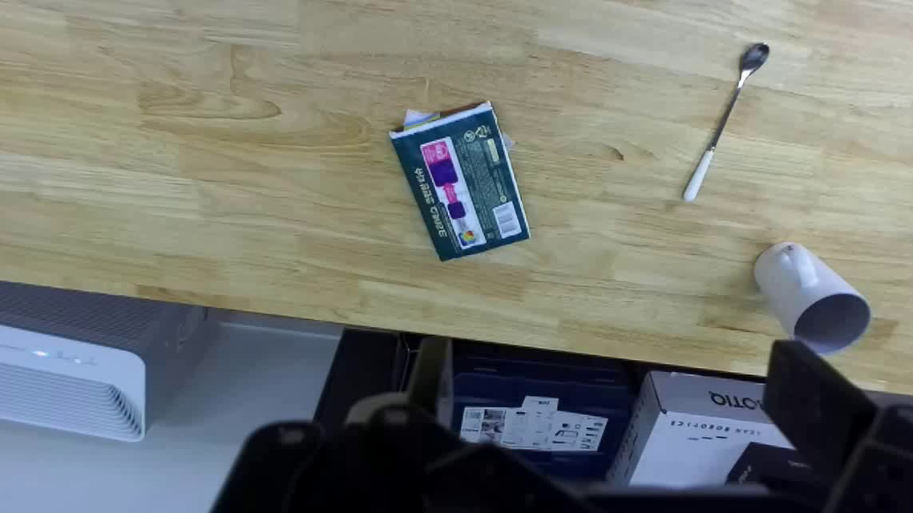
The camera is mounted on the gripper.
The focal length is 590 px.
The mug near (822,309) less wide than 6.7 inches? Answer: yep
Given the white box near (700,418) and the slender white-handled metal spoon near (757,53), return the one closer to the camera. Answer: the slender white-handled metal spoon
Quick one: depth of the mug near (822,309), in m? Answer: about 0.687 meters
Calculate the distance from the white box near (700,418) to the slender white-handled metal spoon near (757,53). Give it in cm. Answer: about 68.6 centimeters
